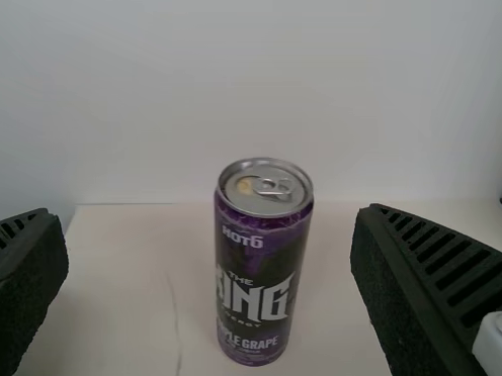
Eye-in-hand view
To fit around the purple can, the fingers should spread 5.2 centimetres.
The distance from the camera to the purple can comes out to 22.3 centimetres.
